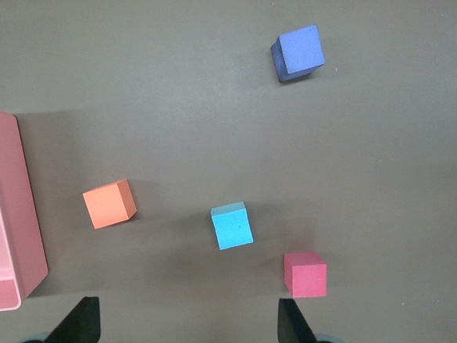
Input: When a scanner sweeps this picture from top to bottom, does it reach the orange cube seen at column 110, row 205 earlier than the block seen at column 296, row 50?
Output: No.
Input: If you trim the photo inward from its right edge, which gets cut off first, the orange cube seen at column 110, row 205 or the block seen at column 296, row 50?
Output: The block.
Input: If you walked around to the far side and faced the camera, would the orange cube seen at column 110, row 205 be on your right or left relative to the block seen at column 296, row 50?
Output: Right.
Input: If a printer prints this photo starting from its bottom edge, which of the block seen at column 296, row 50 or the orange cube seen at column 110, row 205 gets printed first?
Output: The orange cube.
